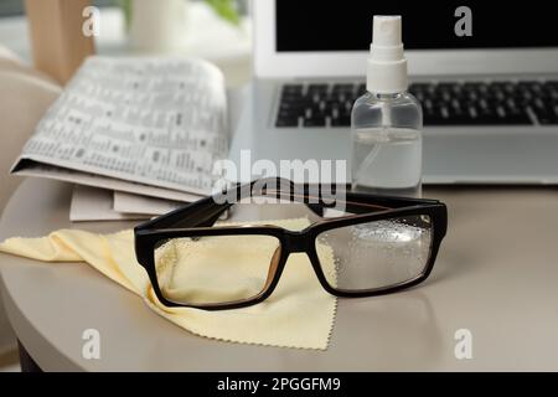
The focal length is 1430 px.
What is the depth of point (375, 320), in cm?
68.8
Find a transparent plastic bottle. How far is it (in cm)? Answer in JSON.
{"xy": [387, 120], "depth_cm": 78.0}
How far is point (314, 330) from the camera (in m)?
0.676
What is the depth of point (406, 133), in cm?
77.7
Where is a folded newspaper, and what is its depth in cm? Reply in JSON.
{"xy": [134, 128], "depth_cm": 86.3}
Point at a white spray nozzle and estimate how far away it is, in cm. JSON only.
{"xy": [387, 57], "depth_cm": 72.8}
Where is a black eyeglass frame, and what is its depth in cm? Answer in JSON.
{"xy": [288, 240], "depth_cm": 69.9}
